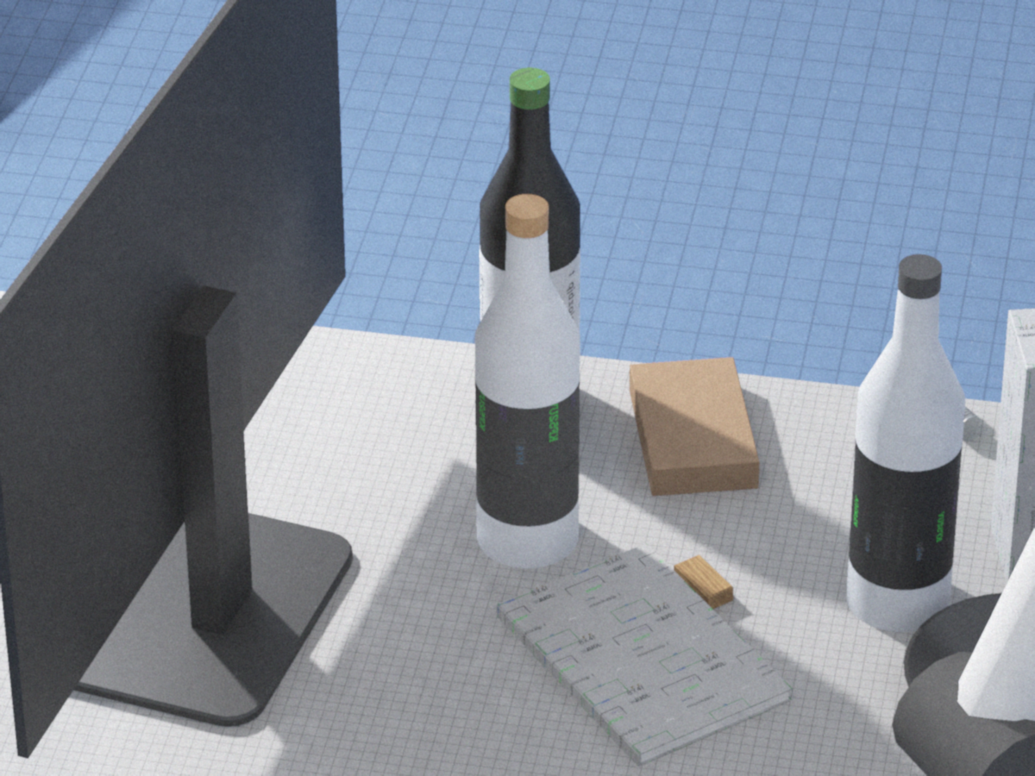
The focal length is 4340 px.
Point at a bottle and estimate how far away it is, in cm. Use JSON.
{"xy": [527, 404], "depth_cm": 311.6}
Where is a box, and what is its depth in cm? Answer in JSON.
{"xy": [693, 427], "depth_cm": 329.9}
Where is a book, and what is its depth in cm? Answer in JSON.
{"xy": [643, 653], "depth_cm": 311.6}
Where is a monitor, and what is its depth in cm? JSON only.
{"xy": [173, 388], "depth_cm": 300.8}
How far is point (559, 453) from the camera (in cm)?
315.3
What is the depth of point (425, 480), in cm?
329.1
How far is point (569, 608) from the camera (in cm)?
315.6
